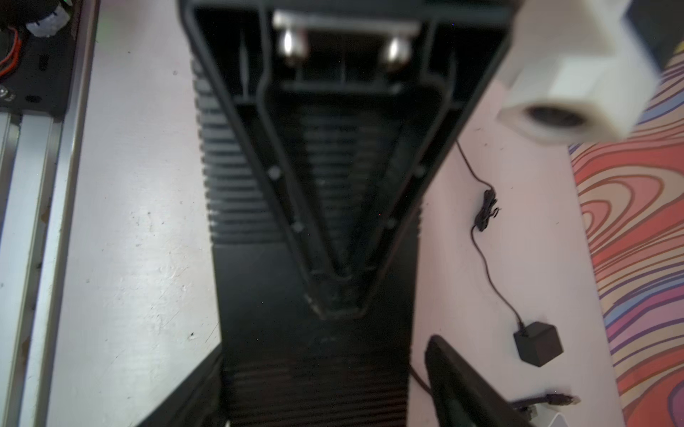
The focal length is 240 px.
> Give the depth of the surface at (110,289) relative to the camera. Tell me briefly.
Depth: 21.7 cm.
> How distant is the surface at (186,296) from the surface at (160,127)? Tell me briefly.
16.5 cm or so.
> Depth to the surface at (186,296), please. Tell me briefly.
Close to 23.2 cm.
> Does the camera see the surface at (577,364) from a shorter distance than the surface at (160,127)?
No.
> Let me know how far beyond the surface at (454,411) the surface at (569,275) sits along the viewing direction. Answer in a sentence.
It's 30.8 cm farther away.
